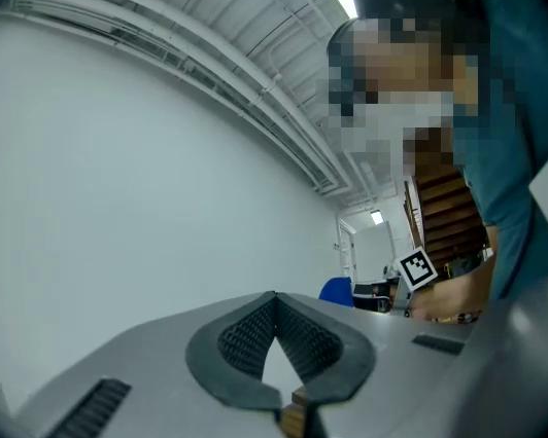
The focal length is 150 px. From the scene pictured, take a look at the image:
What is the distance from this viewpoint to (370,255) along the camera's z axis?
2.835 meters

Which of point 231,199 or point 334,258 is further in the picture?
point 334,258

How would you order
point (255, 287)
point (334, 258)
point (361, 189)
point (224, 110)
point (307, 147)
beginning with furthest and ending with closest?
point (361, 189)
point (334, 258)
point (307, 147)
point (224, 110)
point (255, 287)

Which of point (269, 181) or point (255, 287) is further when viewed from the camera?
point (269, 181)

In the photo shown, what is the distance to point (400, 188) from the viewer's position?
231.6 centimetres

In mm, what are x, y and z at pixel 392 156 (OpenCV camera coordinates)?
(1625, -850, 1736)

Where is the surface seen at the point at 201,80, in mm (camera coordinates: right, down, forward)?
(-612, -1170, 976)

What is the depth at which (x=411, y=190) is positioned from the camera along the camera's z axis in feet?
7.464

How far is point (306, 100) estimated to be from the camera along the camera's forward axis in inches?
53.98

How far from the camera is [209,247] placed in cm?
88.4

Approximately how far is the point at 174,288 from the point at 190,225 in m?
0.352

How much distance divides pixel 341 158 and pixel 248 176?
146.6 cm

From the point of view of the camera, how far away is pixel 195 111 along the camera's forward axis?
101.0cm

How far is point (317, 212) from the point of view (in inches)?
84.88

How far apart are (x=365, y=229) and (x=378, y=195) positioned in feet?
2.863

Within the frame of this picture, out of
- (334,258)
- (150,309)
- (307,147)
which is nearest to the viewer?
(150,309)

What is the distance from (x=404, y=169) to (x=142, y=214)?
9.844 feet

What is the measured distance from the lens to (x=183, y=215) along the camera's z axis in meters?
0.813

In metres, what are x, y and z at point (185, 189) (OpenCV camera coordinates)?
(-0.531, -0.177, 0.856)

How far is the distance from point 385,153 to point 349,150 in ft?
2.029

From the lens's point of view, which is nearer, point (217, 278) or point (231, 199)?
point (217, 278)

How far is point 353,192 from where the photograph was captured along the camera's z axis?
271.8 cm

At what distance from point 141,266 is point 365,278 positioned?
346.4cm
